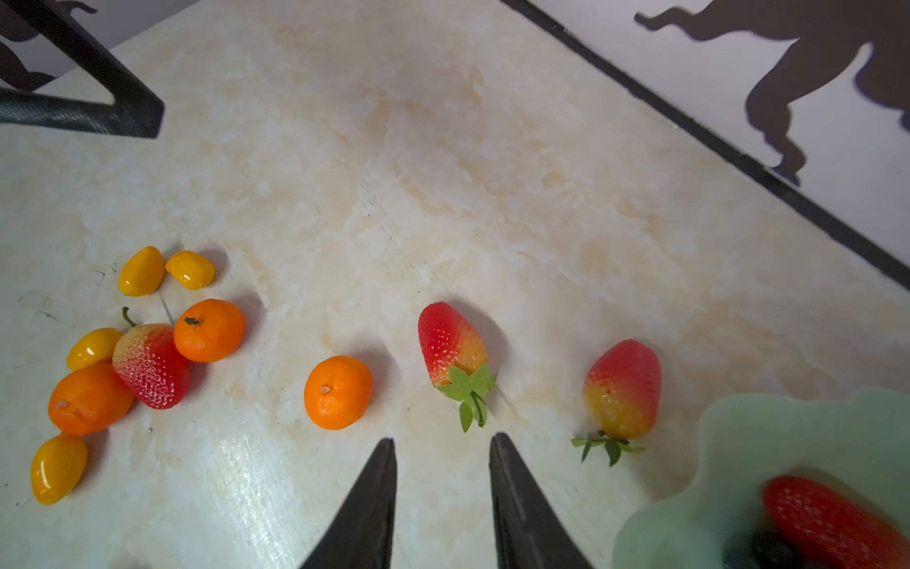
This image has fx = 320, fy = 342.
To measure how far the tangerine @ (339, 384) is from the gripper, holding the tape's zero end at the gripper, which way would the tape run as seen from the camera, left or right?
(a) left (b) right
a
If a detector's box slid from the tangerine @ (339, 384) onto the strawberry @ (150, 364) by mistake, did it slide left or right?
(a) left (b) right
a
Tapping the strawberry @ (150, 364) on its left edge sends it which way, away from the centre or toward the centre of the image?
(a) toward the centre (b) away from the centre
a
